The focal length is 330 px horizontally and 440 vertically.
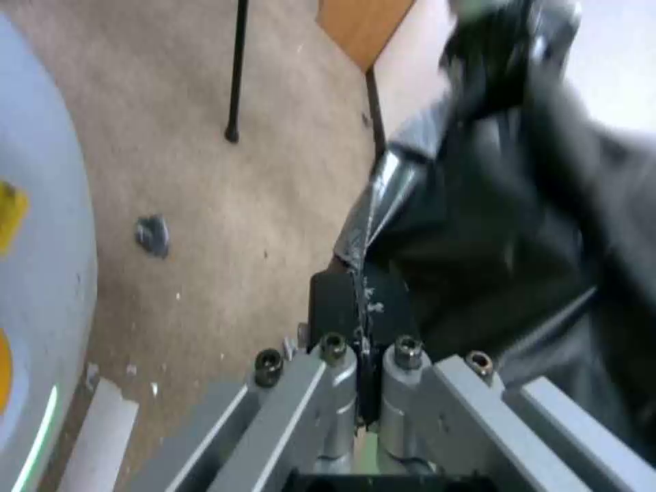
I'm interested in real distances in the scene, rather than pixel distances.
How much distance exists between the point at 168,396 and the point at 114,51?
0.578 m

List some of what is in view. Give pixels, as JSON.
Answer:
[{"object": "trash bag", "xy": [492, 232]}]

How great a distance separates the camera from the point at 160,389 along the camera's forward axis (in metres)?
0.494

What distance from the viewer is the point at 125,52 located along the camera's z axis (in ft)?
2.395

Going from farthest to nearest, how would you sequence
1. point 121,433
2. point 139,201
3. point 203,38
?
point 203,38 > point 139,201 > point 121,433

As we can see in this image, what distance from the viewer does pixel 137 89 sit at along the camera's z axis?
0.708m

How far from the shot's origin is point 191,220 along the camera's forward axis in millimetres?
654

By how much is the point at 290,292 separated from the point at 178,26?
626mm

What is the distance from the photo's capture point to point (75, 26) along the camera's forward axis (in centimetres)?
67.7

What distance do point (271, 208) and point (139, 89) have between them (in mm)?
344

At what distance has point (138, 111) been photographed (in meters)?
0.685

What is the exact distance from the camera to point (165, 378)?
0.503 meters

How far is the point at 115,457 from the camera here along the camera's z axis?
1.381 ft

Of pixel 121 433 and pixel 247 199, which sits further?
pixel 247 199

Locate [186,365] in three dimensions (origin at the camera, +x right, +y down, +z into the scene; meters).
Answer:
(-0.230, 0.145, 0.530)

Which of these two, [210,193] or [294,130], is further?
[294,130]

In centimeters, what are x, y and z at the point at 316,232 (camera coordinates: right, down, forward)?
(-3.3, -2.5, 85.9)

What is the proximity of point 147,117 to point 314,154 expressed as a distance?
0.463m
